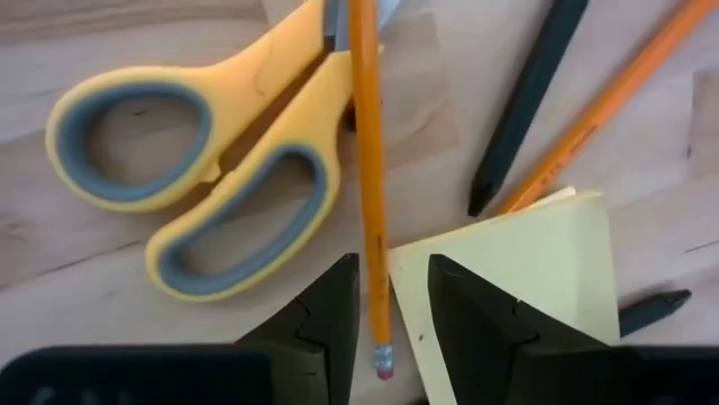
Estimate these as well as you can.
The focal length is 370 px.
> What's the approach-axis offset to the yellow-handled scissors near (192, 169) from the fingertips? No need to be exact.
Roughly 1 cm.
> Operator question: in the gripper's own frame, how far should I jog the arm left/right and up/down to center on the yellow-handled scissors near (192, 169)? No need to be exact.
Move 6 cm to the left and 3 cm up.
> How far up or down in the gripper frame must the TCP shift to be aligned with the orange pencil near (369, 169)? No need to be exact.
For the arm to point straight at the orange pencil near (369, 169), its up/down shift in gripper coordinates is 3 cm up.
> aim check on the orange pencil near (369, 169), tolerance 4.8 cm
yes
